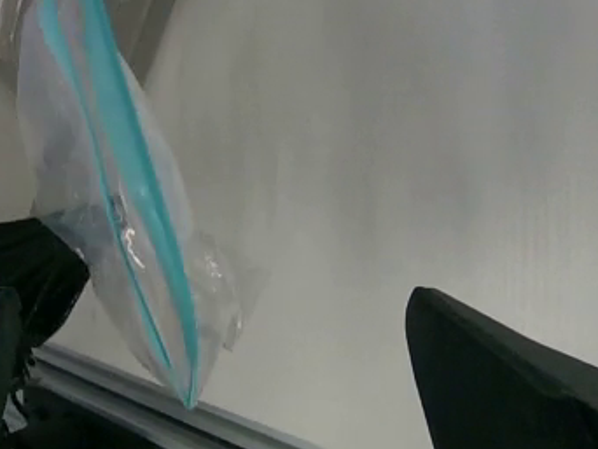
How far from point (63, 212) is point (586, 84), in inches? 9.7 in
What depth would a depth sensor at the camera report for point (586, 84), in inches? 13.1 in
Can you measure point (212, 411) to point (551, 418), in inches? 17.9 in
